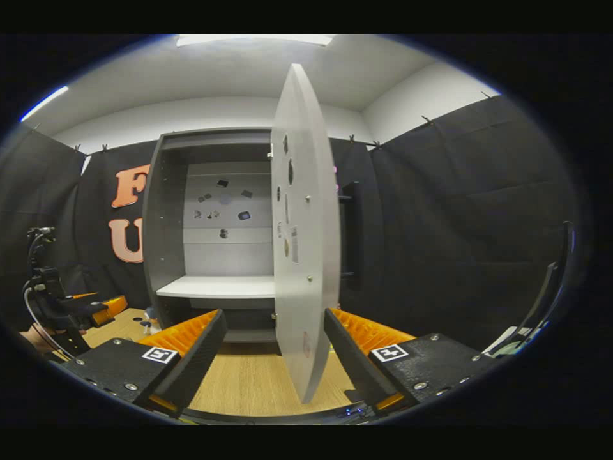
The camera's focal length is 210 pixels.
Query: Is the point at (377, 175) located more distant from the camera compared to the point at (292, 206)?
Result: yes
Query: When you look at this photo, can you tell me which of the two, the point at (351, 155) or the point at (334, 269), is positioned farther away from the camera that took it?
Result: the point at (351, 155)
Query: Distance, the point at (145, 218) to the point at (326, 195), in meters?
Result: about 0.527 m
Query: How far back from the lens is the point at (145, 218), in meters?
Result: about 0.434 m
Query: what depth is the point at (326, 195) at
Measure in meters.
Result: about 0.175 m
